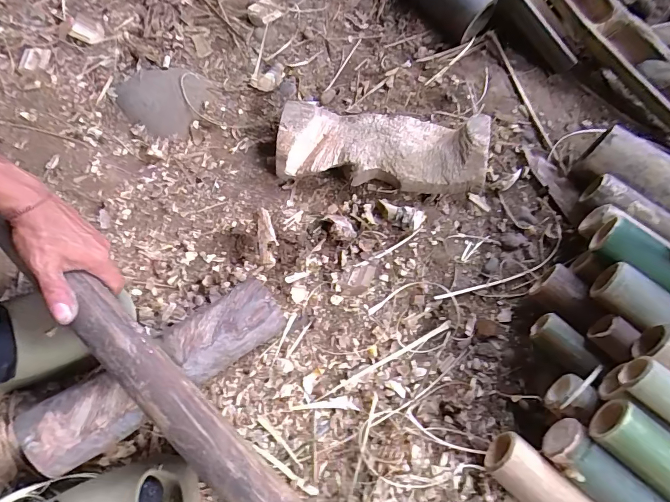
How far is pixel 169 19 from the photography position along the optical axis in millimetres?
638

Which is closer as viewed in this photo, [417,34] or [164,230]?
[164,230]

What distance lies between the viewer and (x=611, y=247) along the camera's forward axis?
0.434 metres

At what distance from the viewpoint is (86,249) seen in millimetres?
390

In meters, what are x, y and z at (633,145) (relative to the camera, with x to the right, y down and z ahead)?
(0.383, -0.135, 0.502)

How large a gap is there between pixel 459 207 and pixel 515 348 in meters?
0.203

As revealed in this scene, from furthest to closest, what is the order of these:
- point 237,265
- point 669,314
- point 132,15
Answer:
1. point 132,15
2. point 237,265
3. point 669,314

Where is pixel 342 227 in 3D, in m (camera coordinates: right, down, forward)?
(0.011, -0.033, 0.537)

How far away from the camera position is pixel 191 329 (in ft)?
1.407

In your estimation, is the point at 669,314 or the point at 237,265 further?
the point at 237,265

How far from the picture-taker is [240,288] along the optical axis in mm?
457

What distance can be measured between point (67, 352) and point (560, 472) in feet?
1.718

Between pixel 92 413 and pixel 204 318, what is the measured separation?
5.36 inches

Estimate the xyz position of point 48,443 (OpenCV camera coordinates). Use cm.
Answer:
(-27.2, 18.3, 37.2)

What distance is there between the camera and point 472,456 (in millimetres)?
440

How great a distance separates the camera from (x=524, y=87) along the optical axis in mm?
642

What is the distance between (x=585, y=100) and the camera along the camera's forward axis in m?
0.633

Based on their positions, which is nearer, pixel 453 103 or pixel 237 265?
pixel 237 265

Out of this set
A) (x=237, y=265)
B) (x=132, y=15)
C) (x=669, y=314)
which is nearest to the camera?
(x=669, y=314)

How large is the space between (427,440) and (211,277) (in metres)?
0.327

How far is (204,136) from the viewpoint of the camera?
578 mm

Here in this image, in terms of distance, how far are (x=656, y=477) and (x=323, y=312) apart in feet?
1.166

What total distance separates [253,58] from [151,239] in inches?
12.95
